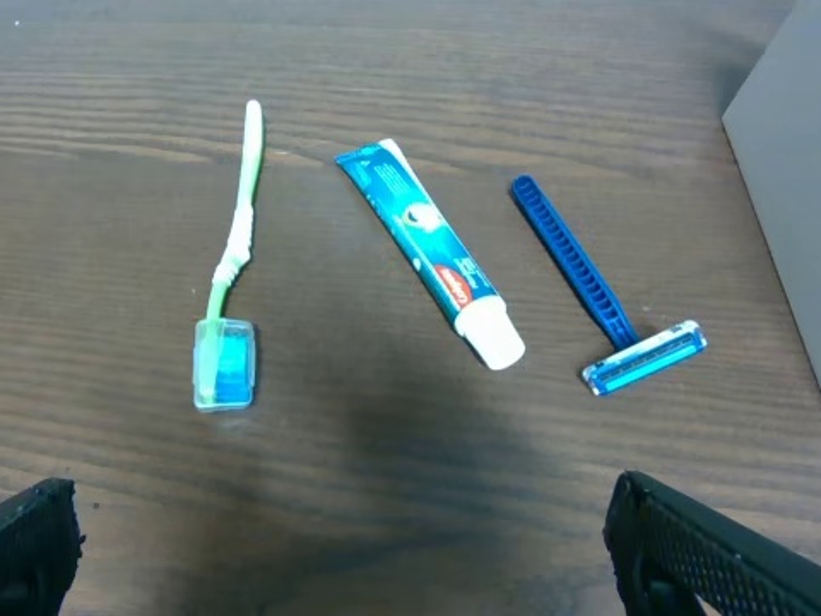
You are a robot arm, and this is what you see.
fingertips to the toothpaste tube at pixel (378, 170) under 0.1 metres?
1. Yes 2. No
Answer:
2. No
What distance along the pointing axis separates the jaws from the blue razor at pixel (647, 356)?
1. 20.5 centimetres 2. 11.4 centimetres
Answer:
2. 11.4 centimetres
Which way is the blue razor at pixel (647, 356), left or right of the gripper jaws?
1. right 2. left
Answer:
1. right
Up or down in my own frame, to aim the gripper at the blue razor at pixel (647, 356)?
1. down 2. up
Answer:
1. down
